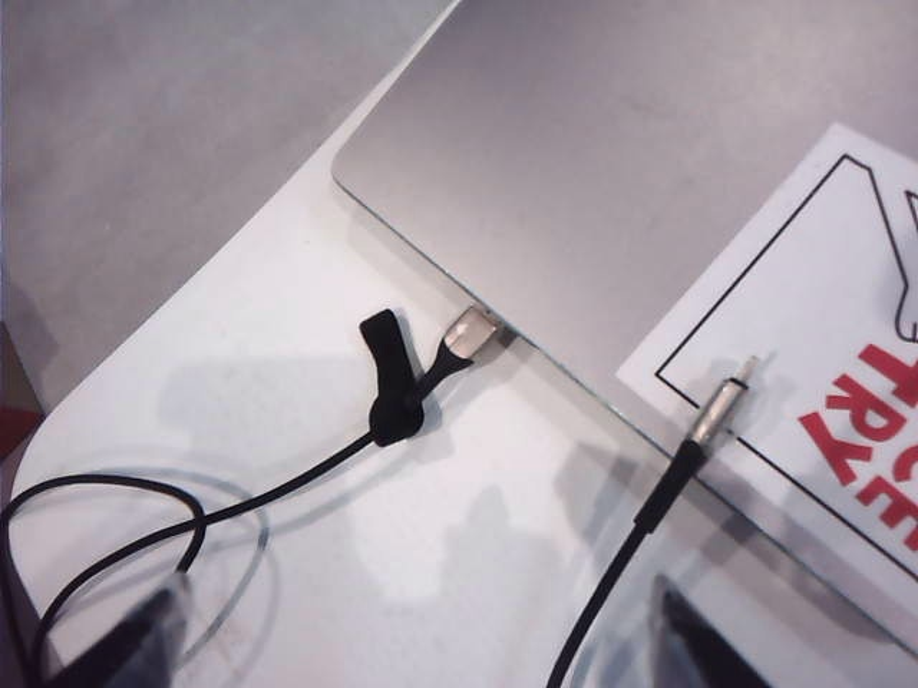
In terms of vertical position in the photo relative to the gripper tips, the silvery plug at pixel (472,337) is further up.
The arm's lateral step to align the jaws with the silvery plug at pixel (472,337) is 0.008 meters to the right.
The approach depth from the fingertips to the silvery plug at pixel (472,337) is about 0.117 meters.
